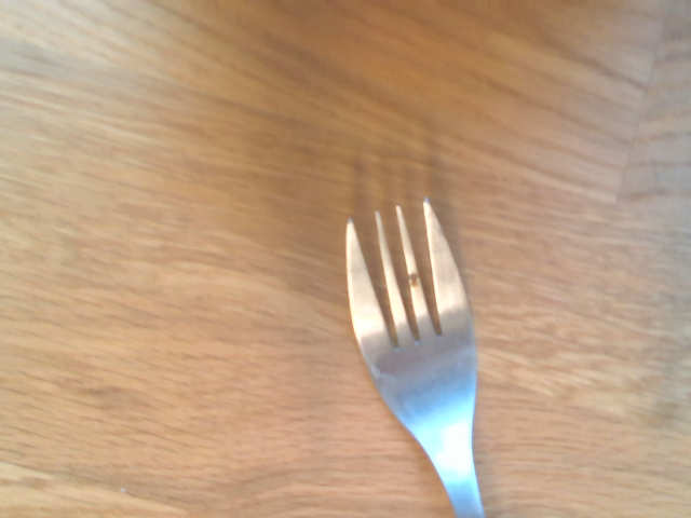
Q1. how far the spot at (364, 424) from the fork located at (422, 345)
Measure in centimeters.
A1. The distance is about 2.6 cm.

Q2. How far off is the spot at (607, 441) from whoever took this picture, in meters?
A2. I'd say 0.175 m.

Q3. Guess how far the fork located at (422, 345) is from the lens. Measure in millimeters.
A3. It's about 172 mm away.

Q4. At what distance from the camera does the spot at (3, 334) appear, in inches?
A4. The spot at (3, 334) sits about 6.6 in away.

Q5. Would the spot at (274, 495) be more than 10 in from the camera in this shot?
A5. No

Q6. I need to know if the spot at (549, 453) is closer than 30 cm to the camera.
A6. Yes

